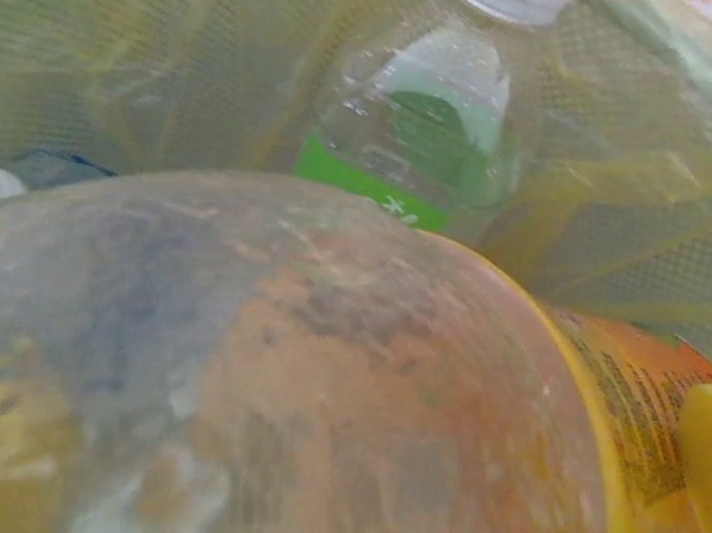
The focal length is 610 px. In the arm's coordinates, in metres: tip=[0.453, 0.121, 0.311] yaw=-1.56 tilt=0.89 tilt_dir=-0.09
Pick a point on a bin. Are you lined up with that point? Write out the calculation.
Bin: at (132, 16)
Spot straight below the gripper: (374, 414)
Error right in the picture ≈ -0.065 m
Error up in the picture ≈ 0.112 m
Picture right, in the arm's axes = (cos(yaw), sin(yaw)) = (cos(-1.56), sin(-1.56)) = (0.011, -1.000)
Picture up, in the arm's axes = (-sin(yaw), cos(yaw)) = (1.000, 0.011)
Move = error right × picture right + error up × picture up = -0.065 × (0.011, -1.000) + 0.112 × (1.000, 0.011) = (0.111, 0.066) m
New position = tip + move = (0.453, 0.121) + (0.111, 0.066) = (0.564, 0.187) m
Length of the move = √(0.111² + 0.066²) = 0.129 m
Lined up (within 0.02 m)? 0.129 ≥ 0.02, so no
